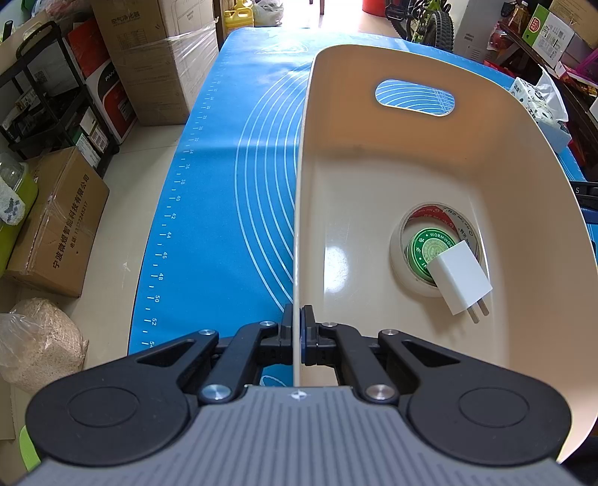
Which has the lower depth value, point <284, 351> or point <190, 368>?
Point <190, 368>.

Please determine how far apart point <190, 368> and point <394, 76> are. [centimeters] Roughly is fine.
25 centimetres.

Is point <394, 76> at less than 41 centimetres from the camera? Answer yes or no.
Yes.

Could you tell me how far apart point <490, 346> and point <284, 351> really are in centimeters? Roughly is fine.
21 centimetres.

